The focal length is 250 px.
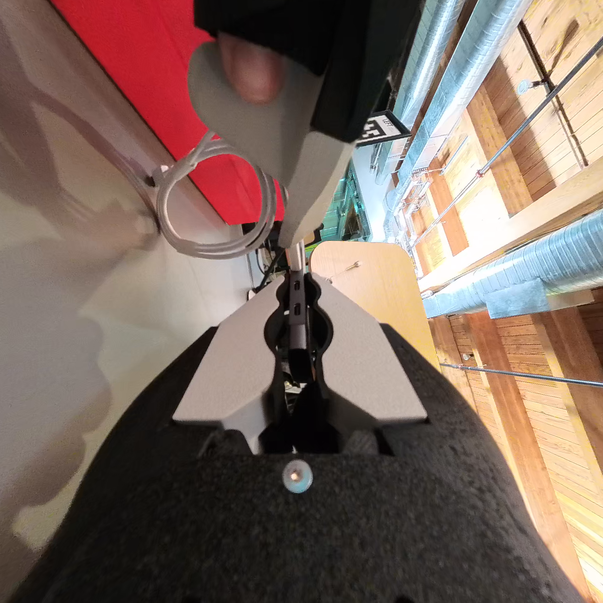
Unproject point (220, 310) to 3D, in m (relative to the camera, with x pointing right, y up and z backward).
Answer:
(-0.091, -0.010, -0.281)

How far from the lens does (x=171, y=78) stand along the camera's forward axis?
0.548ft

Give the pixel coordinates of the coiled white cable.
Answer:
[212, 209]

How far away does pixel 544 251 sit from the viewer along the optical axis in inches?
76.17

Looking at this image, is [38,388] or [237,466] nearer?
[237,466]

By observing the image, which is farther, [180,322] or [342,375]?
[180,322]

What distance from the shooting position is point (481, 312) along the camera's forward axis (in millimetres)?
3888

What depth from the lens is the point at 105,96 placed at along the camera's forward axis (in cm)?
15.7

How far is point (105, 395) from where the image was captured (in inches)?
4.49

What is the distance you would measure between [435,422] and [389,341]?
29mm

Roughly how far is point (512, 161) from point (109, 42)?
161.13 inches

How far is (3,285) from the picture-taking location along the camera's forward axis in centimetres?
8.4

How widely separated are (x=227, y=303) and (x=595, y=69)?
3.63 meters

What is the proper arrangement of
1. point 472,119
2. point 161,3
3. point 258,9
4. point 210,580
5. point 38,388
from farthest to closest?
point 472,119 → point 161,3 → point 38,388 → point 258,9 → point 210,580

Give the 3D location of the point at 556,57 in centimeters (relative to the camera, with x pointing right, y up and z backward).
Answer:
(236.3, 226.1, -234.0)

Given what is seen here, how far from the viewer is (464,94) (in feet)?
9.36

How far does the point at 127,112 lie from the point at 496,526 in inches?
10.64

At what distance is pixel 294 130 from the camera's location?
3.31 inches

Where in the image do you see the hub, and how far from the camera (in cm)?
(297,313), 11.1 cm
